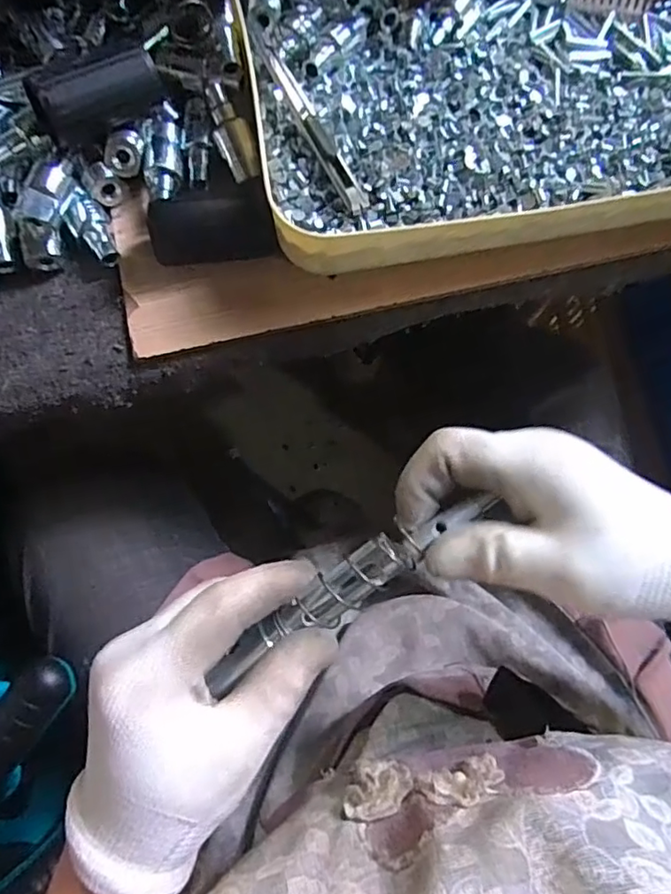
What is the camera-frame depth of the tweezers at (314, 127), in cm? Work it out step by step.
Opposite edges: (248, 25), (363, 212)
True size parallel to the image plane: about 11.5 cm
Size in pixels = sqrt((363 - 248)^2 + (212 - 25)^2) = 220 px
Focal length: about 580 px
Distance from the camera = focal length * true size / size in pixels = 580 * 11.5 / 220 = 30.3 cm
